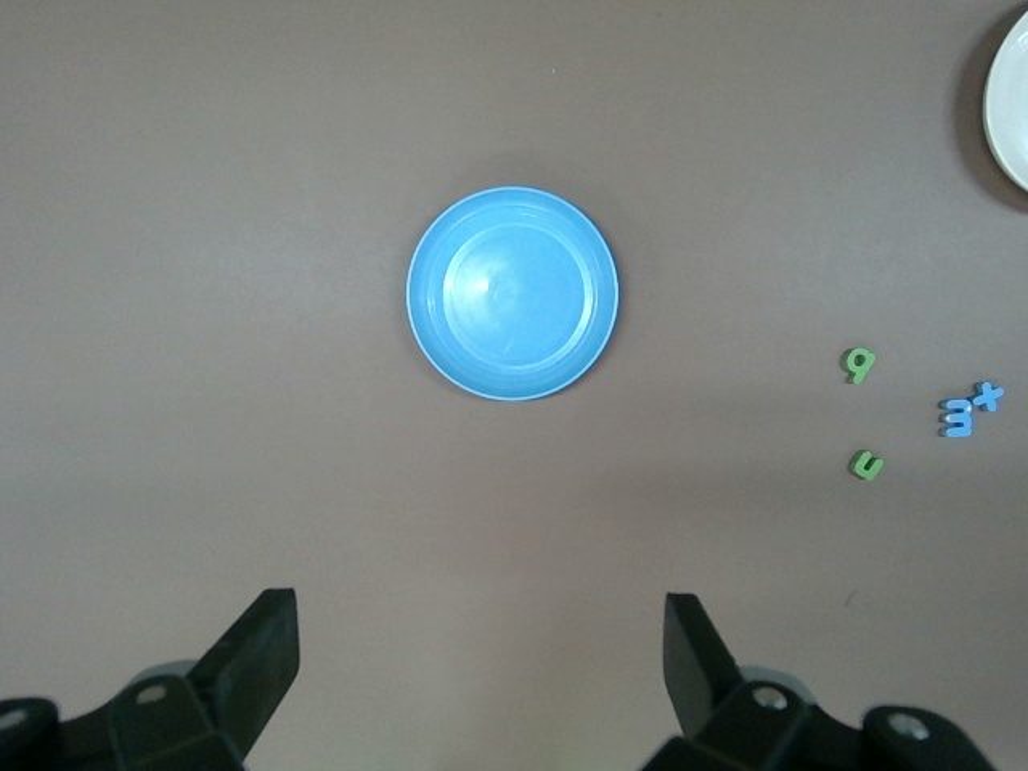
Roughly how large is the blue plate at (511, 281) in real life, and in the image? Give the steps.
Actual size ≈ 19.8 cm
Opposite edges: (512, 187), (512, 399)
Size in the image = 399 − 187 = 212 px
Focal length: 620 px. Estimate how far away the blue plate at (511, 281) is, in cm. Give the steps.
Depth = focal length × actual size ÷ size in the image = 620 × 19.8 ÷ 212 = 57.9 cm
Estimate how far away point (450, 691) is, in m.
0.66
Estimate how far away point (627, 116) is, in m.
0.59
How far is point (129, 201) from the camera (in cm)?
61.2
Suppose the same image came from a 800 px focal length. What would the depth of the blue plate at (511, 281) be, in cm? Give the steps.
Depth = focal length × actual size ÷ size in the image = 800 × 19.8 ÷ 212 = 74.7 cm
